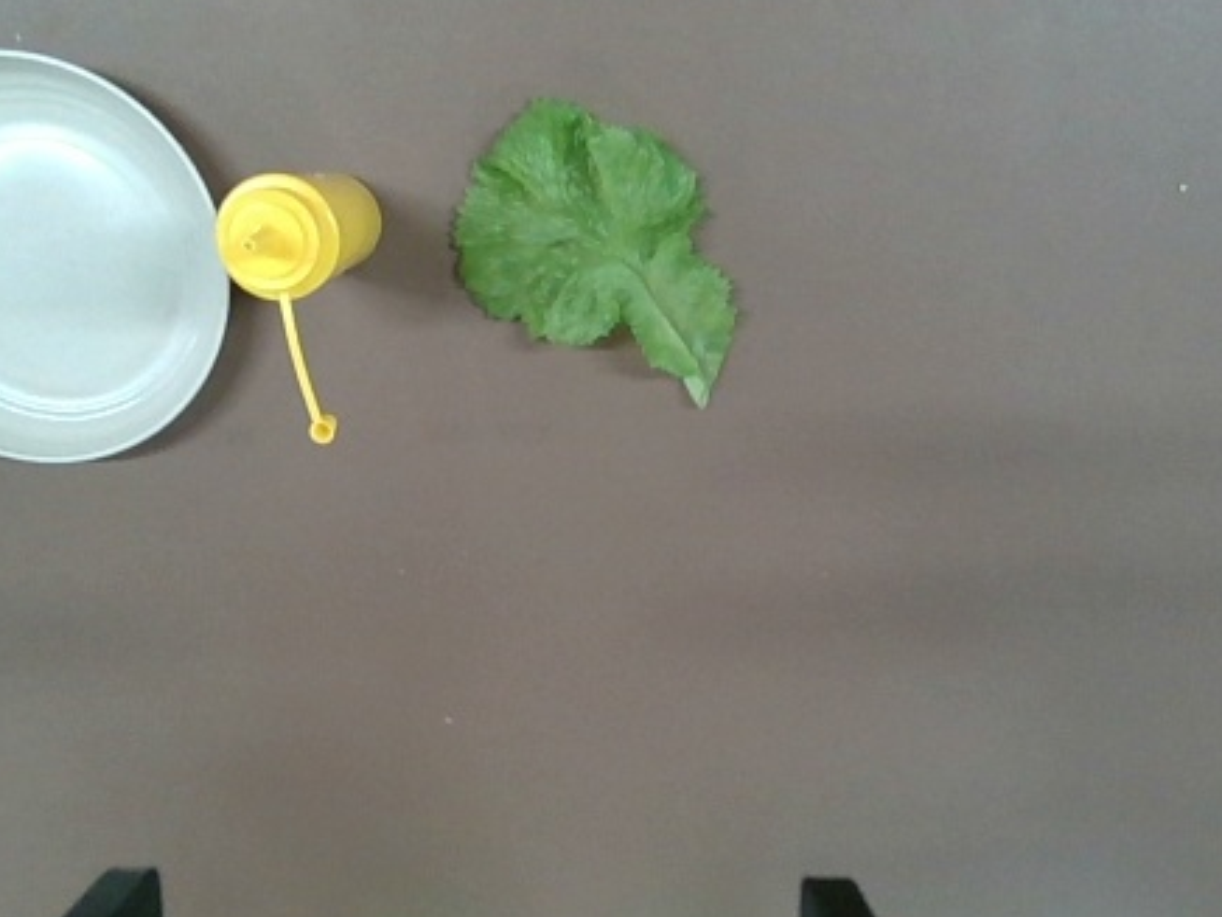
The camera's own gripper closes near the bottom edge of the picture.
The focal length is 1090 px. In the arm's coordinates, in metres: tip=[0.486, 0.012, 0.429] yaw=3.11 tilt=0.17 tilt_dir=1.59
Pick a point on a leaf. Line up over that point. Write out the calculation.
Leaf: pixel (575, 220)
Where the gripper would land: (525, 393)
Error right in the image ≈ 0.027 m
Error up in the image ≈ 0.089 m
Image right, in the arm's axes = (cos(yaw), sin(yaw)) = (cos(3.11), sin(3.11)) = (-1.000, 0.032)
Image up, in the arm's axes = (-sin(yaw), cos(yaw)) = (-0.032, -1.000)
Move = error right * image right + error up * image up = 0.027 * (-1.000, 0.032) + 0.089 * (-0.032, -1.000) = (-0.030, -0.088) m
Target = tip + move = (0.486, 0.012) + (-0.030, -0.088) = (0.456, -0.076) m
Distance to move = sqrt((-0.030)^2 + (-0.088)^2) = 0.093 m
Already lined up (within 0.02 m)? 0.093 >= 0.02, so no
